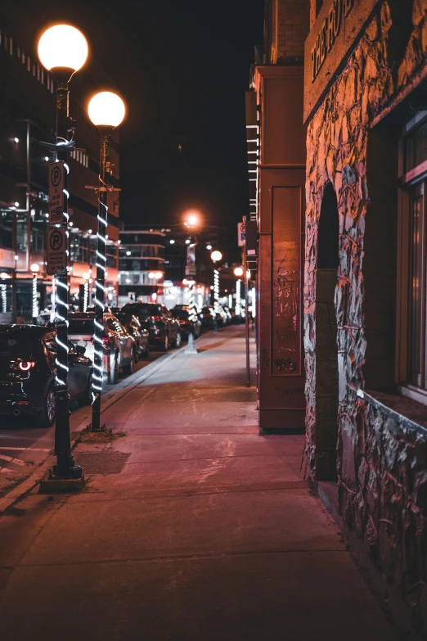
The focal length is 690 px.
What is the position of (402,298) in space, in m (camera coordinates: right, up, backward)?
(1.36, 0.16, -5.00)

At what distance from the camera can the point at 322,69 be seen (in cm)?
671

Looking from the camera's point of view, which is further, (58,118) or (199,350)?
(199,350)

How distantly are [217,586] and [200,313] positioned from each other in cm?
4394

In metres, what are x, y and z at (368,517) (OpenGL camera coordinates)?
(1.12, -1.42, -5.00)

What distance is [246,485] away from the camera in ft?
25.2

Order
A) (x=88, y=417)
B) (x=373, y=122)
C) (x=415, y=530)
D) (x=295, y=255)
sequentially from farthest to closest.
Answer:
(x=88, y=417) > (x=295, y=255) > (x=373, y=122) > (x=415, y=530)

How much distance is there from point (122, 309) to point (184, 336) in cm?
951

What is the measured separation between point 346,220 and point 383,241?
0.71 metres

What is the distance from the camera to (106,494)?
298 inches

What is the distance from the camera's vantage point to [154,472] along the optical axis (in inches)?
334

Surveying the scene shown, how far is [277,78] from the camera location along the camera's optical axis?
1017 centimetres

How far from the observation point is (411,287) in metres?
4.90

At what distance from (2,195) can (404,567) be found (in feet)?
152

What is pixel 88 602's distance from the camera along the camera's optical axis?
464cm

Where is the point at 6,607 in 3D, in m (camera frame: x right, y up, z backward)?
(-1.38, -1.90, -4.59)

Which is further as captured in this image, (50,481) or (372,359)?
(50,481)

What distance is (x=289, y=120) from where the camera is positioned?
1024 cm

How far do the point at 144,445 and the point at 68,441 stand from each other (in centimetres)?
243

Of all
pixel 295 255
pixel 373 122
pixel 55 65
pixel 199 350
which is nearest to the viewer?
pixel 373 122

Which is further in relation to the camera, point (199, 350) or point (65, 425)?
point (199, 350)

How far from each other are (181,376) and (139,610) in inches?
582

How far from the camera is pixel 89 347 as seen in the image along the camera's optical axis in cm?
1709
